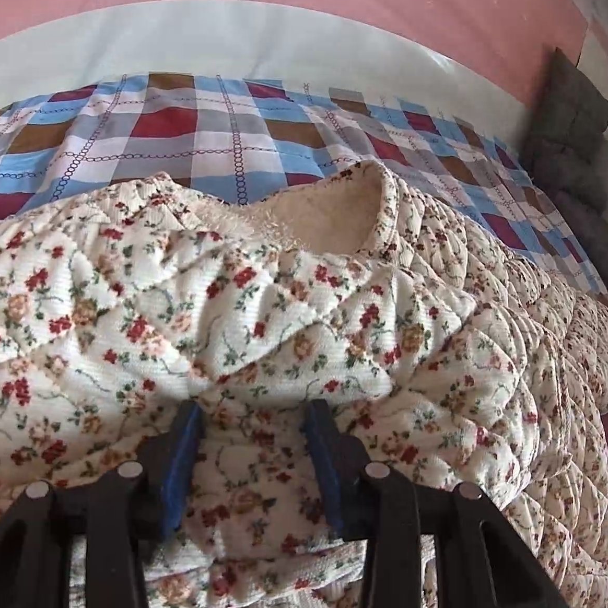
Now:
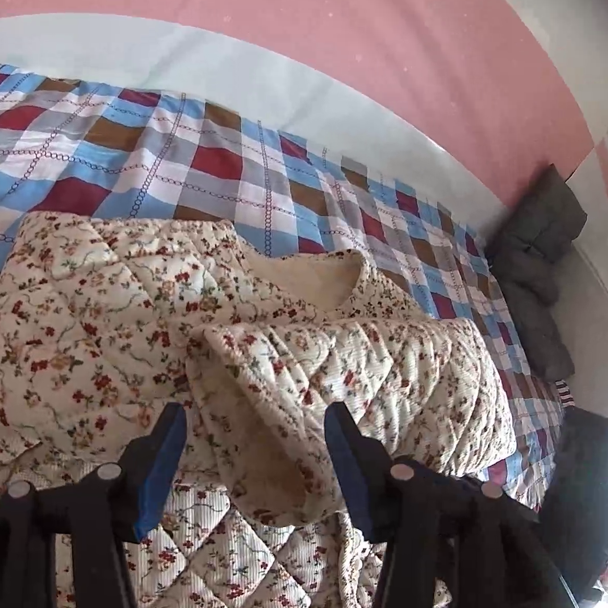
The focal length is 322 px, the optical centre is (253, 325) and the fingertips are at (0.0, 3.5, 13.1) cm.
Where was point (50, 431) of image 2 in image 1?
out of view
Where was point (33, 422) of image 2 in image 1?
out of view
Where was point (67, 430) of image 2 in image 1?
out of view
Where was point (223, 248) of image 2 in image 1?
[152, 207]
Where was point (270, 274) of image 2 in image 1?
[236, 223]
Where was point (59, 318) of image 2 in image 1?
out of view
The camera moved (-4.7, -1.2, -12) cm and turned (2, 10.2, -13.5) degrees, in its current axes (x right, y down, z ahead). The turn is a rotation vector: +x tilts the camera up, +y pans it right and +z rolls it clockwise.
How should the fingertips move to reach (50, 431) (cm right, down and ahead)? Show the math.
In image 1: out of view, so can't triangulate
Depth ≈ 13.4 cm
Right of the camera ≈ -10.4 cm
Down from the camera ≈ 5.4 cm
From the fingertips = (right, down, depth) - fingertips = (-10.4, 5.4, 13.4) - (0.0, 3.5, 13.1) = (-10.4, 1.9, 0.3) cm
Is that point where the fingertips would close? no
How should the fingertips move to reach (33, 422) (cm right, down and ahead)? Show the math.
In image 1: out of view, so can't triangulate
Depth ≈ 13.1 cm
Right of the camera ≈ -11.3 cm
Down from the camera ≈ 5.0 cm
From the fingertips = (right, down, depth) - fingertips = (-11.3, 5.0, 13.1) - (0.0, 3.5, 13.1) = (-11.3, 1.5, 0.0) cm
Is that point where the fingertips would close? no
